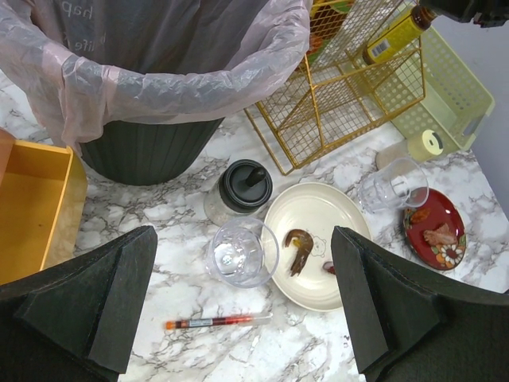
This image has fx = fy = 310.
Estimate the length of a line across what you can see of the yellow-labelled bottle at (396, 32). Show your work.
Actual size ≈ 3.9 cm
Opposite edges: (390, 25), (406, 44)
Size in pixels = sqrt((406 - 390)^2 + (44 - 25)^2) = 25 px
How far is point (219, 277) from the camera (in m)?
0.420
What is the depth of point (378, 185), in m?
0.516
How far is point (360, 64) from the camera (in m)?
0.606
